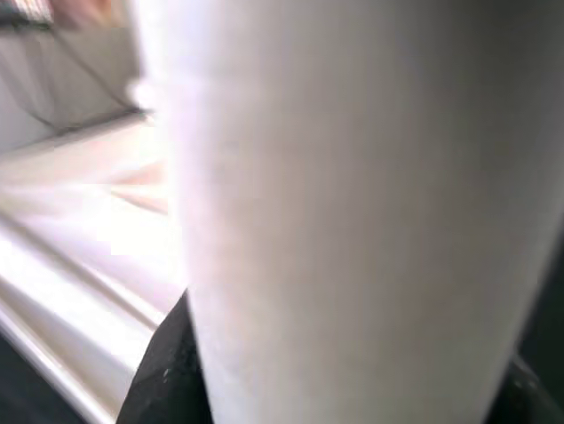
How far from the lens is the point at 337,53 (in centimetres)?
7.1

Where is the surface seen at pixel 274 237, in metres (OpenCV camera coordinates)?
(-0.002, 0.005, 0.075)

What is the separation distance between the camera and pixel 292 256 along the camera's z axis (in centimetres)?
6.5

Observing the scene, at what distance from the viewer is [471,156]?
66mm

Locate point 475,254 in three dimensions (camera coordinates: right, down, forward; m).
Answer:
(0.035, 0.008, 0.065)

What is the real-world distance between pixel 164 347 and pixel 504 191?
74mm

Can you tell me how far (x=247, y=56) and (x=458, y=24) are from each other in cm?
5.6

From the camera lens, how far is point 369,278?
0.05m

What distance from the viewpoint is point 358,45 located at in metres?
0.07

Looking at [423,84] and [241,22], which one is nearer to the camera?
[423,84]

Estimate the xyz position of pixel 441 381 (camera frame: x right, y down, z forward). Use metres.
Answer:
(0.027, 0.029, 0.061)

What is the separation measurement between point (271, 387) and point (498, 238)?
0.06 m

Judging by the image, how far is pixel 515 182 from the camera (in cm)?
7.6

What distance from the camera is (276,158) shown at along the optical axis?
0.264 feet

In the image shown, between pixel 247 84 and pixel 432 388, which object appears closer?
pixel 432 388

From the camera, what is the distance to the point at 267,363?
0.216 feet

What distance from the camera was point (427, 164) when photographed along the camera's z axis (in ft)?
0.21

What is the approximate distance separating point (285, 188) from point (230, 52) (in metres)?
0.06

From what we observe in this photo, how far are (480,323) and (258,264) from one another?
1.64 inches

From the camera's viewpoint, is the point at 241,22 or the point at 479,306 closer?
the point at 479,306
